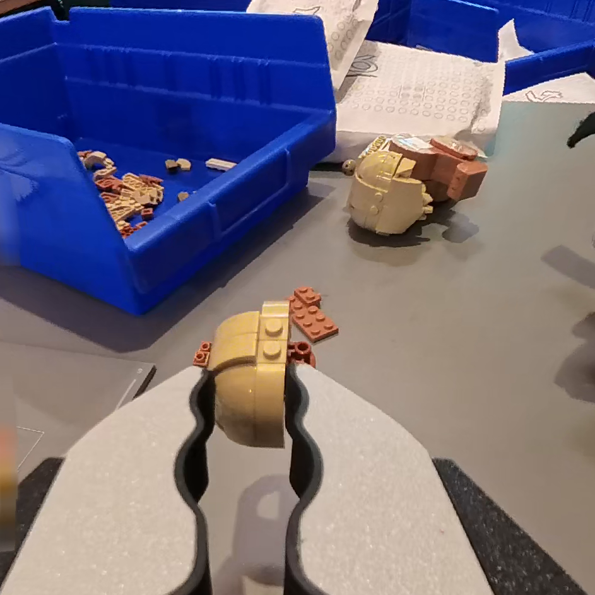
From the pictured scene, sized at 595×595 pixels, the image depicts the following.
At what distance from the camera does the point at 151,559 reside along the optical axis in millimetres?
65

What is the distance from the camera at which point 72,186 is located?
0.240 m

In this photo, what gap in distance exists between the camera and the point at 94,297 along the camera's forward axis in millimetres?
306

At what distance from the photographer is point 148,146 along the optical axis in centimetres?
49.1

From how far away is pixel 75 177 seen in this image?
235mm

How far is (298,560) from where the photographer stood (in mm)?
68

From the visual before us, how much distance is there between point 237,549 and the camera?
0.174 meters

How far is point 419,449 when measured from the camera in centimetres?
9.5

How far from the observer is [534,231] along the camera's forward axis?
1.145 ft
